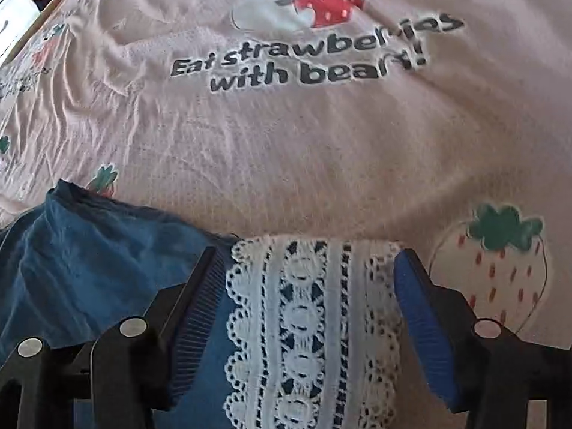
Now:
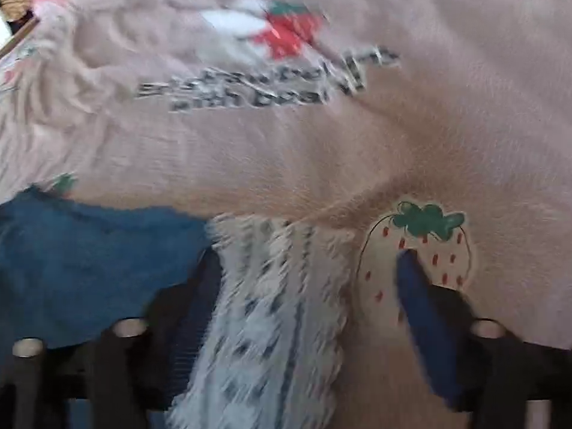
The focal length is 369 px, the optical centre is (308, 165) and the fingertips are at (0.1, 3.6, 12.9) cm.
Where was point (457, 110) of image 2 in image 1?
[528, 89]
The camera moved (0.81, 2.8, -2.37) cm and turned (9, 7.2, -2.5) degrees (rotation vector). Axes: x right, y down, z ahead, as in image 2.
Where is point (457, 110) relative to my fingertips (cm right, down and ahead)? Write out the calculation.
Match in image 1: (528, 89)
Lens distortion: too large to triangulate
Depth ≈ 22.5 cm
Right of the camera ≈ 9.7 cm
Down from the camera ≈ -3.6 cm
From the fingertips = (right, down, depth) - fingertips = (9.7, -3.6, 22.5) - (0.1, 3.6, 12.9) = (9.6, -7.2, 9.6) cm
Between the fingers? no
